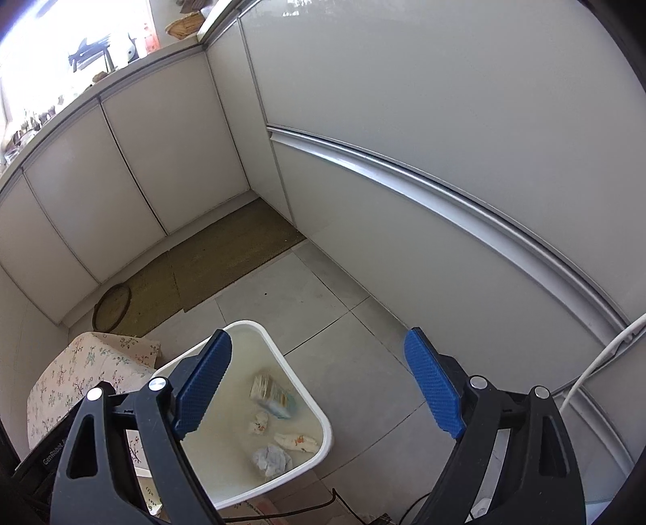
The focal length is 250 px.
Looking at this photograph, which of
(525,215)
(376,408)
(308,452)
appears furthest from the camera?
(376,408)

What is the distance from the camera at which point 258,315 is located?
2.225ft

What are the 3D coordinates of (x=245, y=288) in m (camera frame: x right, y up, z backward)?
(-0.226, -0.064, -0.751)

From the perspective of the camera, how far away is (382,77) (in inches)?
8.25

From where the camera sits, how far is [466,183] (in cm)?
20.8

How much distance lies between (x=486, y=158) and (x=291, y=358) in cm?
56.2

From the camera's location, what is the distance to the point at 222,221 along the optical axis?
1023 mm

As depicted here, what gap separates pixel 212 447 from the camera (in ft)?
1.08

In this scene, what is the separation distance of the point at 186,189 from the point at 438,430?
1103mm

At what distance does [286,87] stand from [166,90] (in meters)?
0.58

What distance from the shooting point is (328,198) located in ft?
1.59

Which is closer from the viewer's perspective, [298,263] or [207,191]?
[298,263]

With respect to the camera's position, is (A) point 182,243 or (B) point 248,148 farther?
(A) point 182,243

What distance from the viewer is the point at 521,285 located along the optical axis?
19.7 centimetres

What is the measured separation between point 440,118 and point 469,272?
180mm

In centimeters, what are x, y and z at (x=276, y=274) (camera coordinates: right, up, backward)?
(-13.0, -2.0, -76.9)

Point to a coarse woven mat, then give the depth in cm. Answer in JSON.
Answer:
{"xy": [226, 259], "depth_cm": 85.7}

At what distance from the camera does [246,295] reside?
732mm
